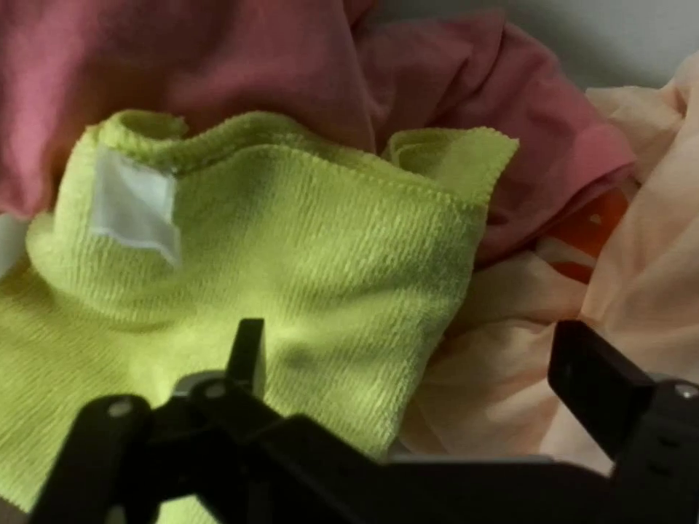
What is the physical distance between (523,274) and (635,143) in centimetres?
6.4

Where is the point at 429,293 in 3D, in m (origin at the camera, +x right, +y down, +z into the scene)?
(0.025, 0.010, 0.169)

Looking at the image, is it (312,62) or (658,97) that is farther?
(658,97)

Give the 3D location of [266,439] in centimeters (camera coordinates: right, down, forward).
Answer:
(-1.4, 3.1, 9.1)

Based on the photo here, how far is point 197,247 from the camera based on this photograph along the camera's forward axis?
16.3 centimetres

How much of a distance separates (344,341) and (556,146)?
0.399 ft

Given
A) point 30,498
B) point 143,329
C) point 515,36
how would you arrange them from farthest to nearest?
point 515,36
point 143,329
point 30,498

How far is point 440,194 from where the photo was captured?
16.1 centimetres

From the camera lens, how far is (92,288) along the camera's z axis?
16.2 centimetres

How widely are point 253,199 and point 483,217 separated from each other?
72 millimetres

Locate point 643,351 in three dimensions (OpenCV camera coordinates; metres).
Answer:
(0.099, 0.030, 0.188)

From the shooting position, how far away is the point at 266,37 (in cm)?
14.7

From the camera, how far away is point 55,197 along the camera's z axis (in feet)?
0.464

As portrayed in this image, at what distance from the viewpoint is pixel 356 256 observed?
16.3cm

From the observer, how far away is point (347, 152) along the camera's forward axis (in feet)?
0.559

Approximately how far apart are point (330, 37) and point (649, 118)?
0.133 meters

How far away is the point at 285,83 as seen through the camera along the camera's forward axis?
154 millimetres

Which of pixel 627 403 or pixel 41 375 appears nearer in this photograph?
pixel 627 403

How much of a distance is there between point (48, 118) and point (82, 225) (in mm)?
28

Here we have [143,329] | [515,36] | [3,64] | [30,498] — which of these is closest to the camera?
[3,64]

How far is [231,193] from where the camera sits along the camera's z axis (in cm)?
15.6

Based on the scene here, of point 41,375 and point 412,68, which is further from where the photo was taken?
point 412,68

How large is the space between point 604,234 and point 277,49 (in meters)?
0.146
